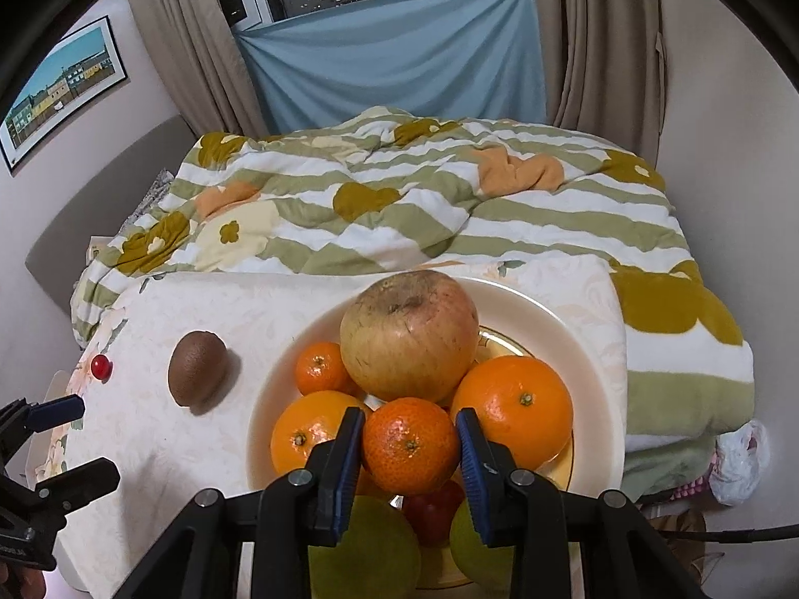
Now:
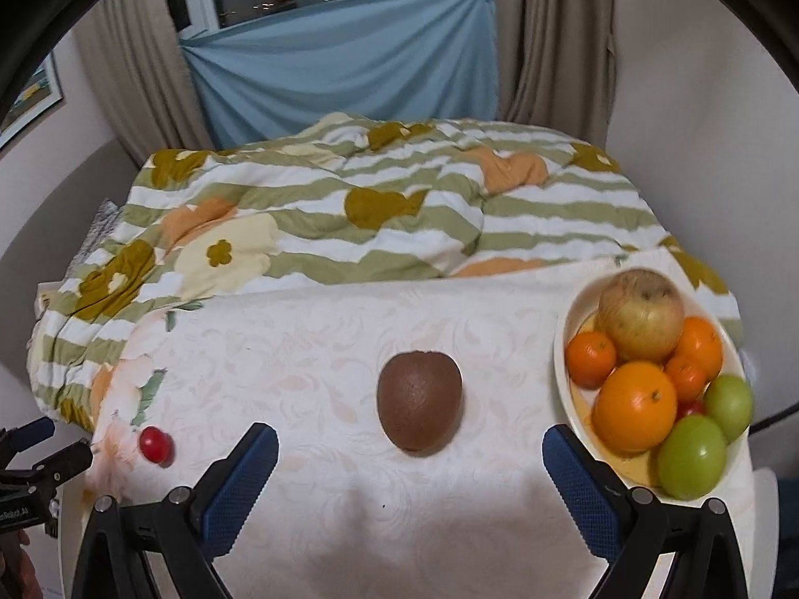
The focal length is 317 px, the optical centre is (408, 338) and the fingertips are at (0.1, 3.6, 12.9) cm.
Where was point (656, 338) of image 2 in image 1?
[379, 365]
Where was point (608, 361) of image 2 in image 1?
[318, 379]
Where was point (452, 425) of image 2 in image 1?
[216, 397]
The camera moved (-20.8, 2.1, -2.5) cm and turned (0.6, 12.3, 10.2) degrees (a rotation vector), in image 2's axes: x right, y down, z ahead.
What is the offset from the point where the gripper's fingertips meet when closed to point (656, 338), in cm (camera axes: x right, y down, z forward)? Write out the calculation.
Match in image 1: (379, 365)
Lens distortion: too large to triangulate
Estimated depth: about 15.9 cm
Right of the camera: about 16.2 cm
Down from the camera: about 0.0 cm
Offset = (right, down, depth) - fingertips = (16.2, 0.0, 15.9) - (0.1, 3.6, 12.9) = (16.1, -3.6, 3.0) cm
Would the fingertips close on that exact spot? no
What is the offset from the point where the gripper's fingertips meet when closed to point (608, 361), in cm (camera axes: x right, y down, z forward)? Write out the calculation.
Match in image 1: (318, 379)
Lens distortion: too large to triangulate
Estimated depth: about 17.7 cm
Right of the camera: about 13.1 cm
Down from the camera: about 1.5 cm
Offset = (right, down, depth) - fingertips = (13.1, 1.5, 17.7) - (0.1, 3.6, 12.9) = (13.0, -2.1, 4.8) cm
Would the fingertips close on that exact spot? no
